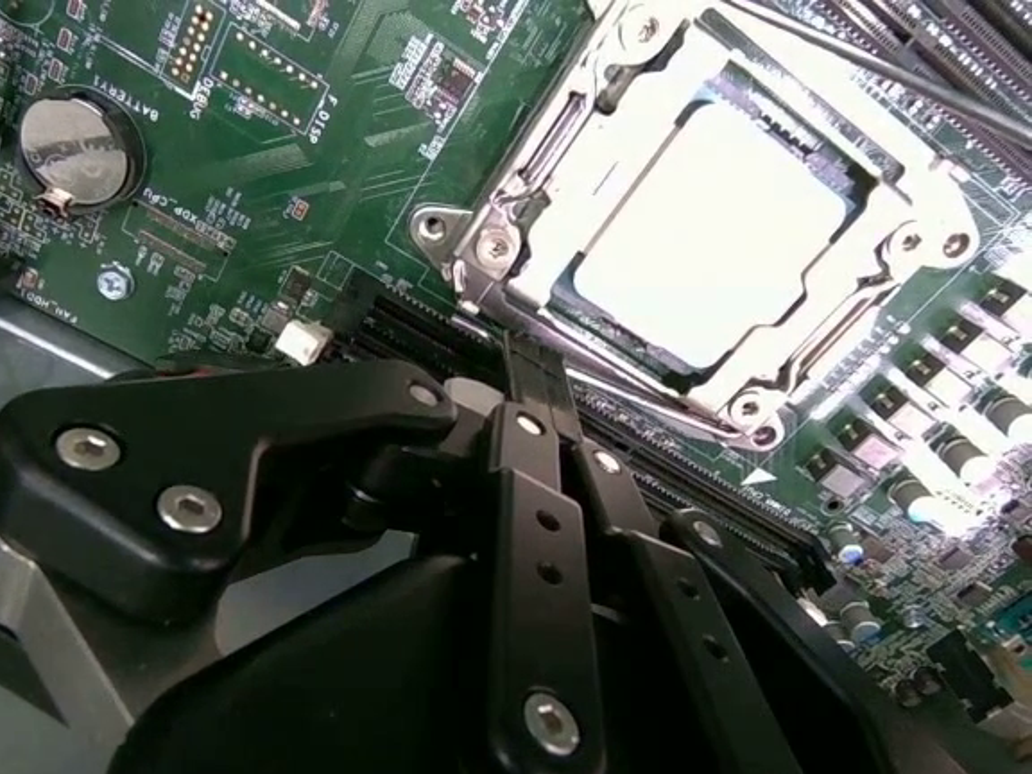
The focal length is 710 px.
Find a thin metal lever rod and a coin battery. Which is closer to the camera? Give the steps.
Thin metal lever rod: pixel (619, 389), depth ≈ 16.4 cm
Coin battery: pixel (74, 147), depth ≈ 13.4 cm
Comparison: 13.4 < 16.4
Closer: coin battery
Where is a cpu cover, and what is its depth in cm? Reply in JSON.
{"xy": [602, 97], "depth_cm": 12.9}
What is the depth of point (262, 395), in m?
0.10
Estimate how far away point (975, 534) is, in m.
0.19
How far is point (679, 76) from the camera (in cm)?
12.5
